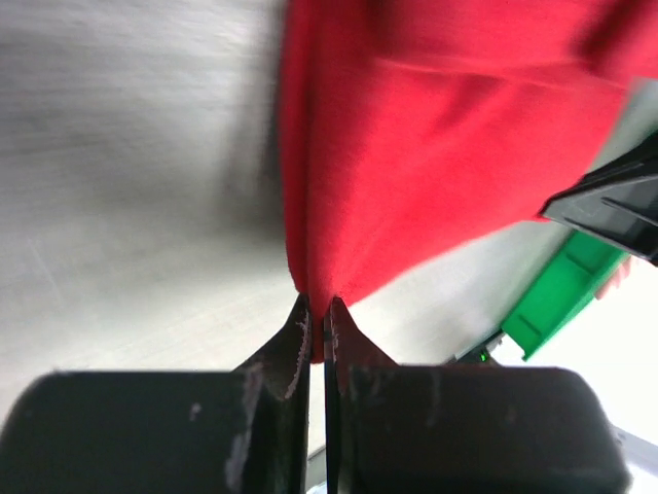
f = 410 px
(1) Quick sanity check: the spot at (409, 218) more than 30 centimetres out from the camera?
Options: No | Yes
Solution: No
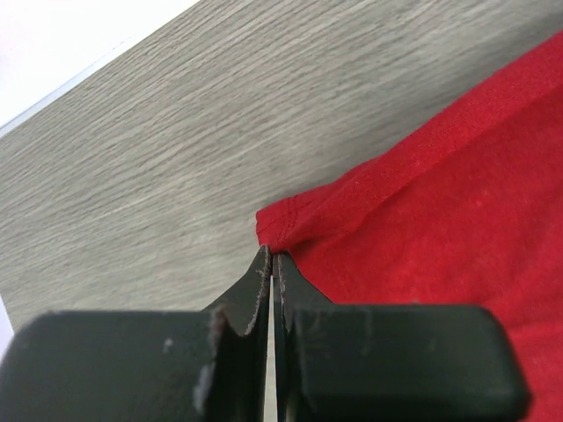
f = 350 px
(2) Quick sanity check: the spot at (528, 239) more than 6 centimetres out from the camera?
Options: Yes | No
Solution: Yes
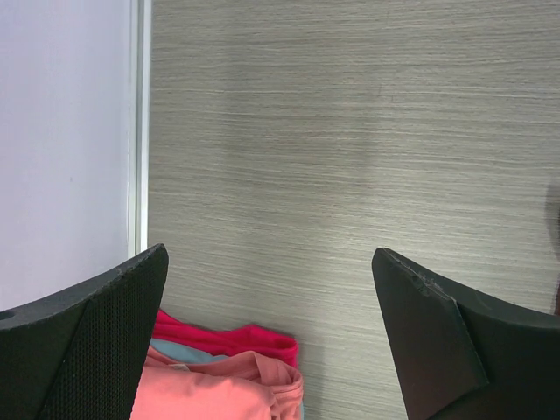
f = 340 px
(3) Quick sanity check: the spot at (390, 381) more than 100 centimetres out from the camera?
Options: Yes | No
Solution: No
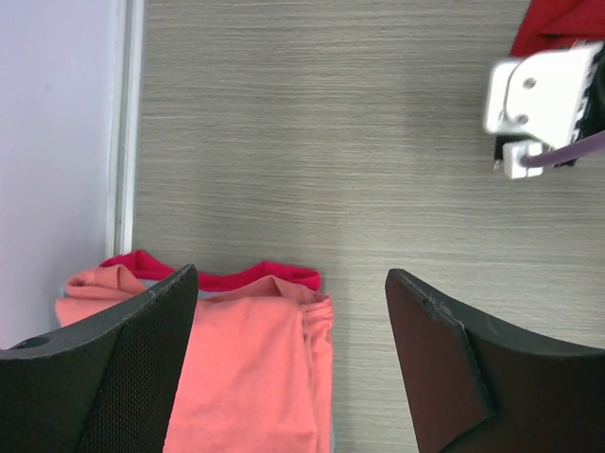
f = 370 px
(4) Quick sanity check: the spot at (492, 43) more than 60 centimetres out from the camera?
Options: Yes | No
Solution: No
